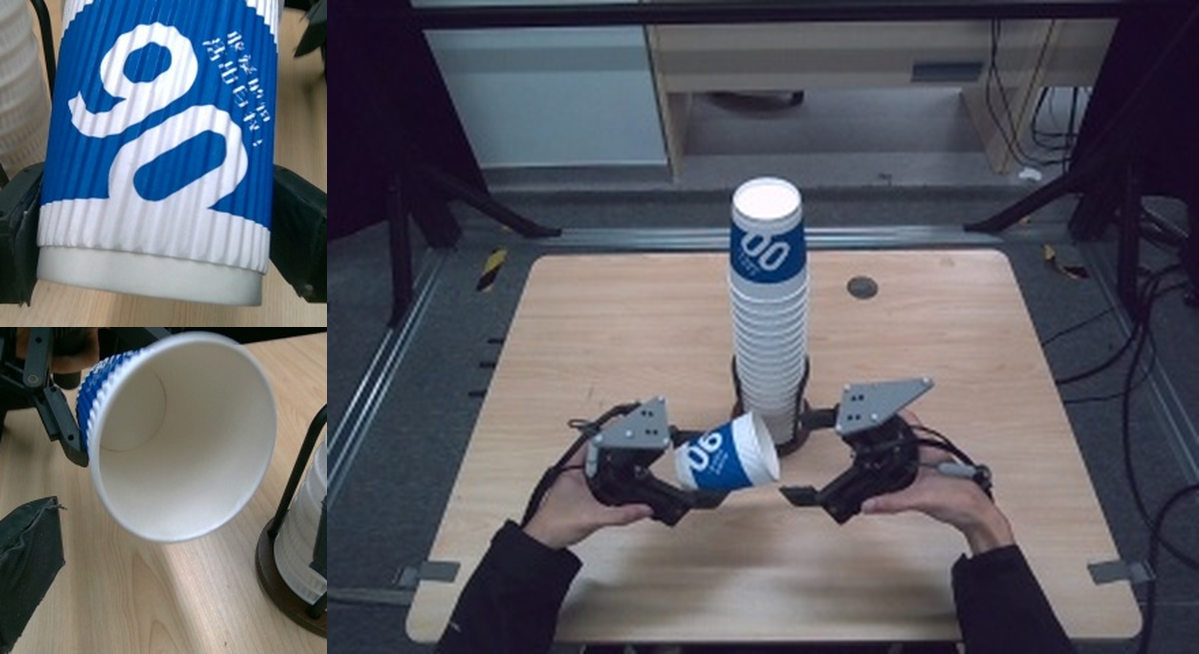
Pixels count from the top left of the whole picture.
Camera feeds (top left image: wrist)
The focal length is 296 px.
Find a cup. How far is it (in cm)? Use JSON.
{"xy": [160, 143], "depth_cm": 6.1}
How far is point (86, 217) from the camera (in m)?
0.062
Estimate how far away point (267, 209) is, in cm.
6.8
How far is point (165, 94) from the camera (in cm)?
6.1
